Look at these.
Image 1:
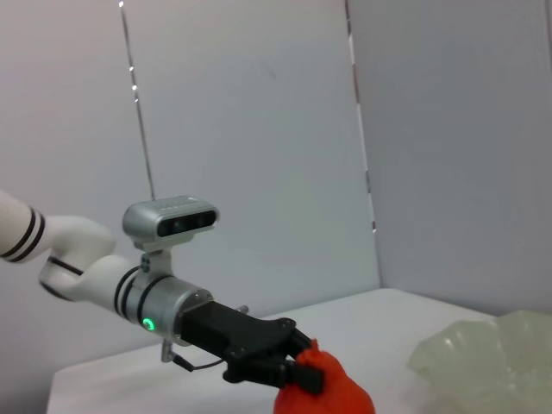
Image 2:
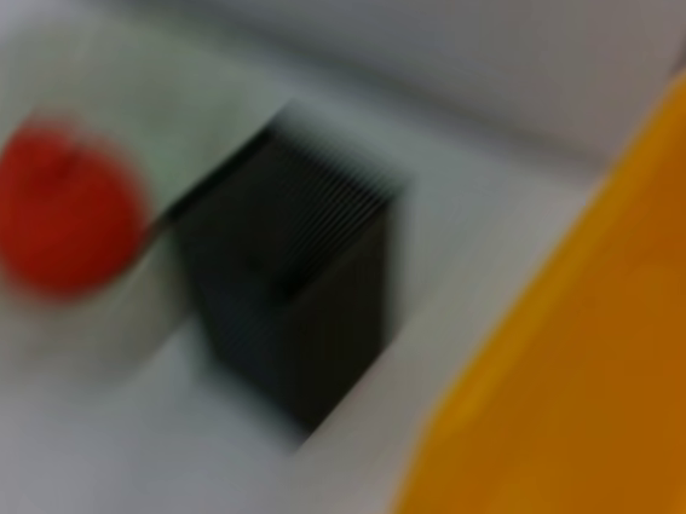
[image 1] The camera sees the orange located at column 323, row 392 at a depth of 391 mm.
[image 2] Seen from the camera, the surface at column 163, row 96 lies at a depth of 525 mm.
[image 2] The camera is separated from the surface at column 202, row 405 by 382 mm.
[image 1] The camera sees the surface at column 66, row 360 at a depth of 808 mm.
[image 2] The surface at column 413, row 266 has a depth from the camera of 430 mm.
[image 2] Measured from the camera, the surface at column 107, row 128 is 507 mm away.
